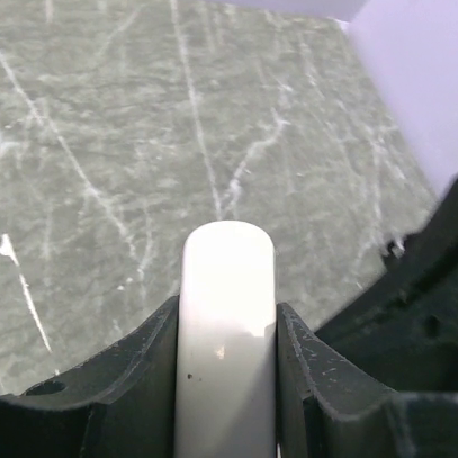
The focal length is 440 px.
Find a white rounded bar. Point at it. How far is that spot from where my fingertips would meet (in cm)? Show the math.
Where the fingertips would meet: pixel (232, 310), depth ≈ 14.9 cm
White rounded bar: pixel (224, 447), depth ≈ 11.3 cm
Forward = object depth − fingertip depth = 11.3 − 14.9 = -3.6 cm
Right of the fingertips ≈ -0.1 cm
Down from the fingertips ≈ 3.1 cm
Distance = √(forward² + right² + down²) = √((-3.6)² + (-0.1)² + 3.1²) = 4.8 cm
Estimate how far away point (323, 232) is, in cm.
52.3
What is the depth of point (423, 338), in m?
0.128
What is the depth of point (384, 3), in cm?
72.1
